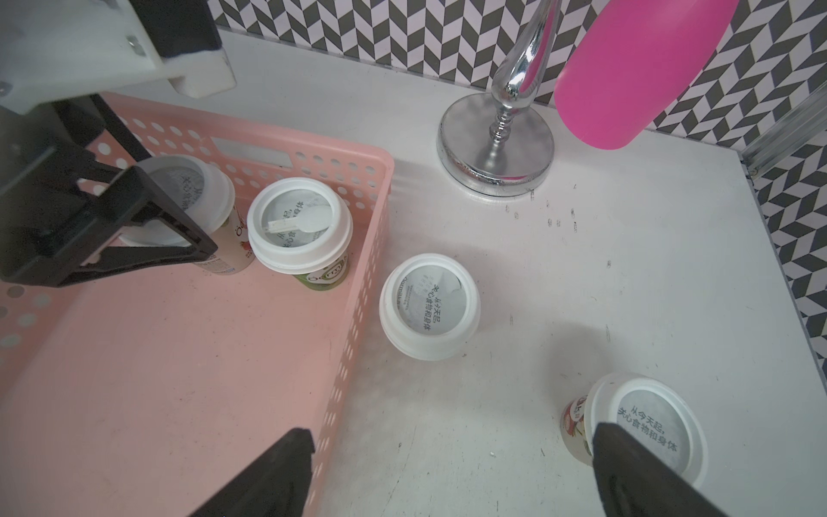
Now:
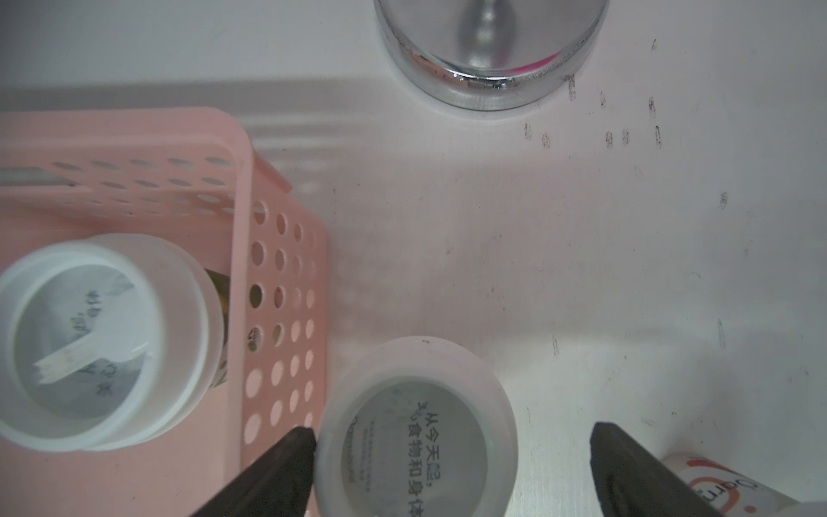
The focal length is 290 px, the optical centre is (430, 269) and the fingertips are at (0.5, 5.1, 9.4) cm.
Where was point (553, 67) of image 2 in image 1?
[523, 182]
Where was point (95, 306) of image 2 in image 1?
[299, 208]
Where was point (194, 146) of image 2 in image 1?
[366, 158]
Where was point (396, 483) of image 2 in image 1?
[418, 314]
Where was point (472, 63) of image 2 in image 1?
[483, 171]
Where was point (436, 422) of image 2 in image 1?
[439, 302]
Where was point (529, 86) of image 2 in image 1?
[510, 187]
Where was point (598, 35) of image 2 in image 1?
[546, 175]
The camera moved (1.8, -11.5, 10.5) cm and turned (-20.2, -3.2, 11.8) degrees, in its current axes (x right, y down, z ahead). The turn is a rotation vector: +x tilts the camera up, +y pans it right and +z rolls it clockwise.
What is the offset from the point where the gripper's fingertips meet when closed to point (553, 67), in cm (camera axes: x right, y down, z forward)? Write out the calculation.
Same point in image 1: (523, 182)
Lens distortion: small
With the camera's turn undone = (523, 182) rotated by (20.2, 3.2, -11.8) degrees = (527, 23)
Parallax in y = 23 - 67 = -44 px
Pixels from centre = 23 - 269 = -246 px
Depth = (focal length · move down - pixels from centre · move ahead) / parallax = (290 · (-11.5) - (-246) · 10.5) / (-44) = (-3335 - (-2583)) / (-44) = -752 / (-44) = 17.1 cm
Right of the camera ≈ 7.2 cm
Down from the camera ≈ -11.2 cm
Offset = (right, down, depth) - fingertips = (7.2, -11.2, 17.1) - (0.5, 5.1, 9.4) = (6.7, -16.3, 7.7) cm
Between the fingers? no
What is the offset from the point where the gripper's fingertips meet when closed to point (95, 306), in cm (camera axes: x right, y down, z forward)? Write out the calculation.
Same point in image 1: (299, 208)
Lens distortion: small
With the camera's turn undone = (299, 208) rotated by (20.2, 3.2, -11.8) degrees = (281, 123)
Parallax in x = 281 - 95 = 186 px
Pixels from centre = 281 - 430 = -149 px
Depth = (focal length · move right - pixels from centre · move ahead) / parallax = (290 · 1.8 - (-149) · 10.5) / 186 = (522 - (-1564.5)) / 186 = 2086.5 / 186 = 11.2 cm
Right of the camera = (x - centre x) · depth / focal length = (95 - 430) · 11.2 / 290 = -12.9 cm
Down from the camera = (y - centre y) · depth / focal length = (306 - 269) · 11.2 / 290 = 1.4 cm
Offset = (right, down, depth) - fingertips = (-12.9, 1.4, 11.2) - (0.5, 5.1, 9.4) = (-13.4, -3.7, 1.8) cm
Between the fingers? no
